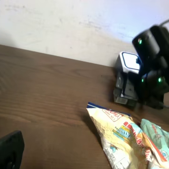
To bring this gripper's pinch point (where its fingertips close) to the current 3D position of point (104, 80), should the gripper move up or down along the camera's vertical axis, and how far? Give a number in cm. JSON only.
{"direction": "up", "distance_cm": 4.8}

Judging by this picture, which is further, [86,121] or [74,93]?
[74,93]

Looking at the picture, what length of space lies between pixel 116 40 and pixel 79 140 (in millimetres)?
416

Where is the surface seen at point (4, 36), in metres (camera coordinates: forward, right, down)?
(0.556, -0.280, -0.170)

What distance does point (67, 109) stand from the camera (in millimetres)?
359

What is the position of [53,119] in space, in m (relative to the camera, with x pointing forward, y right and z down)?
(0.324, -0.063, 0.073)

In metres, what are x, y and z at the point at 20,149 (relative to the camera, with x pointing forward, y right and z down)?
(0.096, -0.039, 0.040)

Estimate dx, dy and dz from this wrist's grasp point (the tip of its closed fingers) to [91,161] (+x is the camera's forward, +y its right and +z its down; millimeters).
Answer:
(169, 6, 100)

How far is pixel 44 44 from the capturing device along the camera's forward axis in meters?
0.576

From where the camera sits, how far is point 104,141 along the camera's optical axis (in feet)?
0.878

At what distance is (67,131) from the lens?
306 millimetres

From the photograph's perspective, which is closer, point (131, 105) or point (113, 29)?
point (131, 105)

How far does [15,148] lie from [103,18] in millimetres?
532

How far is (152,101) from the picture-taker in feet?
1.145

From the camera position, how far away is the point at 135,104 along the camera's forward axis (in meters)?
0.391

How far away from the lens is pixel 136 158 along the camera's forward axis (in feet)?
0.751

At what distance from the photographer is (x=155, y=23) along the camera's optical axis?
54.9 centimetres

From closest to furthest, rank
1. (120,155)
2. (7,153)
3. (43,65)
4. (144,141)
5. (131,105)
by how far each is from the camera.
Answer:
(7,153), (144,141), (120,155), (131,105), (43,65)

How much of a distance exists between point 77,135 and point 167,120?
277mm

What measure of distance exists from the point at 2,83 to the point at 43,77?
10.3cm

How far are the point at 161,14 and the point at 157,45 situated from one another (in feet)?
1.163

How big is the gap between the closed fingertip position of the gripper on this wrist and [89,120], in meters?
0.256

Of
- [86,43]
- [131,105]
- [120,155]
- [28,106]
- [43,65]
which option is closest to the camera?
[120,155]

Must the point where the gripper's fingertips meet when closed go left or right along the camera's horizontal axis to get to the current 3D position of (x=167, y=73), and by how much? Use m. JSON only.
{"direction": "right", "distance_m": 0.141}

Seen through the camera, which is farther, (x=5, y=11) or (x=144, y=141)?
(x=5, y=11)

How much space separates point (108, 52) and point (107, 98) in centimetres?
23.8

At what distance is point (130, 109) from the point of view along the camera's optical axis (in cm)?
41.8
